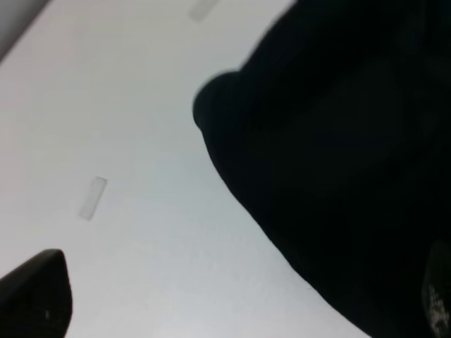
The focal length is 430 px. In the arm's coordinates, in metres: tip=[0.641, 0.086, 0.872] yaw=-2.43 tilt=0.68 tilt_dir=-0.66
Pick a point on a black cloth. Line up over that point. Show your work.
Black cloth: at (325, 133)
Where the gripper would land: (271, 280)
Offset right in the image ≈ 0.036 m
Offset up in the image ≈ 0.088 m
Image right, in the arm's axes = (cos(yaw), sin(yaw)) = (cos(-2.43), sin(-2.43)) = (-0.757, -0.653)
Image up, in the arm's axes = (-sin(yaw), cos(yaw)) = (0.653, -0.757)
Move = offset right · image right + offset up · image up = 0.036 · (-0.757, -0.653) + 0.088 · (0.653, -0.757) = (0.030, -0.090) m
Goal = tip + move = (0.641, 0.086) + (0.030, -0.090) = (0.671, -0.004) m
Distance to move = √(0.030² + (-0.090)²) = 0.095 m
Lined up to begin with (within 0.02 m)? 0.095 ≥ 0.02, so no
